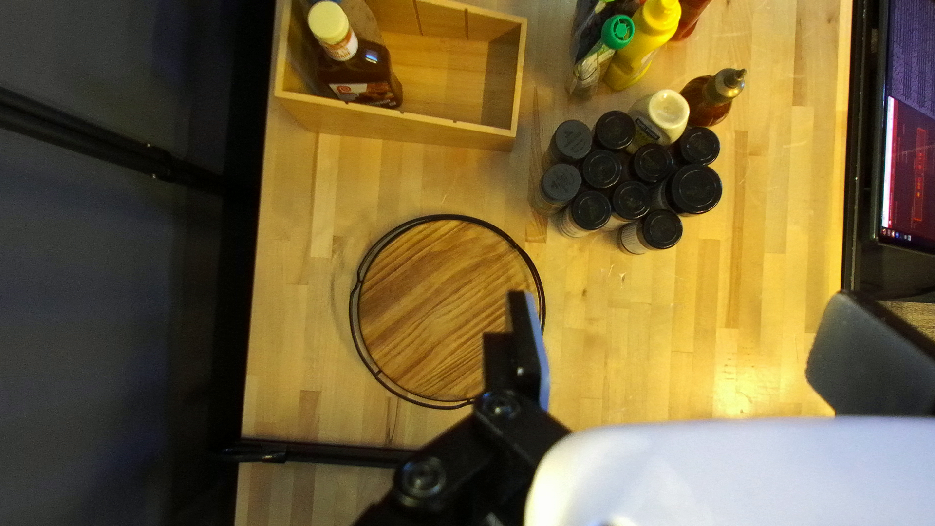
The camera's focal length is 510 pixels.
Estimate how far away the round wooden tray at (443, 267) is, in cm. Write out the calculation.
True span ≈ 24.5 cm
Opposite edges: (373, 373), (508, 236)
Span in pixels = sqrt((508 - 373)^2 + (373 - 236)^2) = 192 px
Depth = focal length * true span / span in pixels = 510 * 24.5 / 192 = 65.1 cm
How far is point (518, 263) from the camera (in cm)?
64.8
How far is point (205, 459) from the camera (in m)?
0.844
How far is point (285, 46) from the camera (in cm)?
56.6
